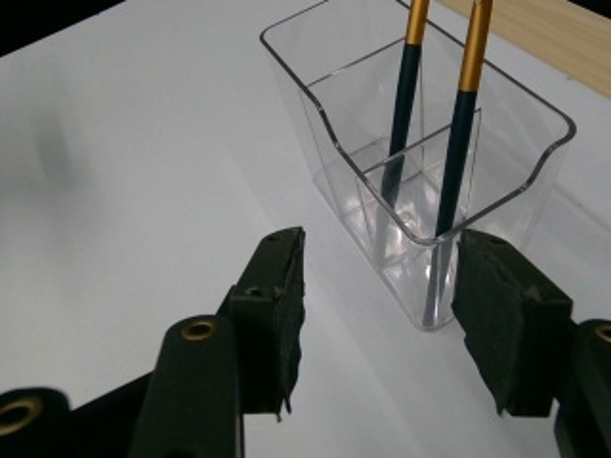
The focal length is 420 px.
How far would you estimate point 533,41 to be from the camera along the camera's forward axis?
32.9 centimetres

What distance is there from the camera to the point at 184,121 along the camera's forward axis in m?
0.34

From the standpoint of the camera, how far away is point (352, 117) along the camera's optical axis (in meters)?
0.20

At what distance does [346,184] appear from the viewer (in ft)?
0.60

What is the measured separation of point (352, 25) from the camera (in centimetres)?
20.0

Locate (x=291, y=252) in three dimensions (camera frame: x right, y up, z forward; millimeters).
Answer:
(-3, -5, 89)

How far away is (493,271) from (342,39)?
161mm

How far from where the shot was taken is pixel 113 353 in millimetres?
239

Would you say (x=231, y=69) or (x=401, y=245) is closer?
(x=401, y=245)

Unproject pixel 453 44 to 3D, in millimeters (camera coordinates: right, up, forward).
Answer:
(58, 73, 159)

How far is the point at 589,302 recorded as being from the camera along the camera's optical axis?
189 mm

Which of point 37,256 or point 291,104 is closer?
point 291,104

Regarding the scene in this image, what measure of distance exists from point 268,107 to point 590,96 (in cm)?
22.6

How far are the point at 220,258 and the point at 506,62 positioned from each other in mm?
247

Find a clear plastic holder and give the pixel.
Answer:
(512,130)

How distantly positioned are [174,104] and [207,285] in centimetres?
18.2

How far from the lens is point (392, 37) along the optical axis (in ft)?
0.65

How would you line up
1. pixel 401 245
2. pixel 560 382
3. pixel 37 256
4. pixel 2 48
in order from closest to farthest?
pixel 560 382 → pixel 401 245 → pixel 37 256 → pixel 2 48
